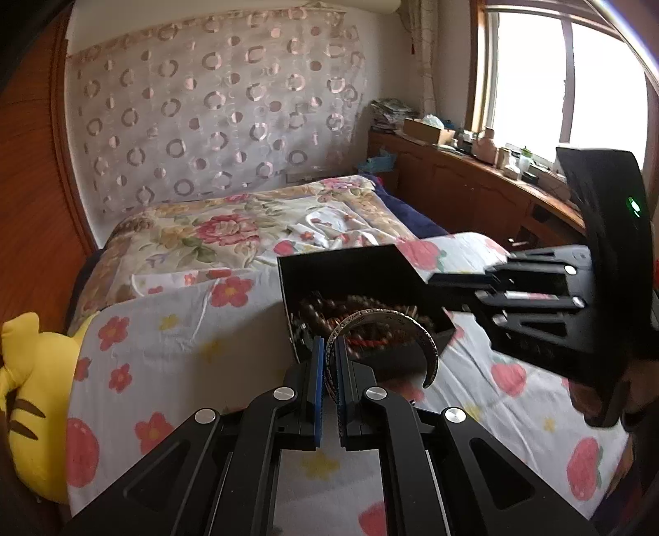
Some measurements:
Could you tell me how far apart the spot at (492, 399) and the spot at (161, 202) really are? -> Approx. 214.7 centimeters
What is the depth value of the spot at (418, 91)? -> Approx. 159.5 centimeters
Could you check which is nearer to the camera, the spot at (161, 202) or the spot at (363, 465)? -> The spot at (363, 465)
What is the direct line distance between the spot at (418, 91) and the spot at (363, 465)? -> Approx. 236.2 centimeters
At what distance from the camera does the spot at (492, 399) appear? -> Approx. 18.5 centimeters
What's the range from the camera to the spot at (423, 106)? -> Approx. 159.9 centimeters
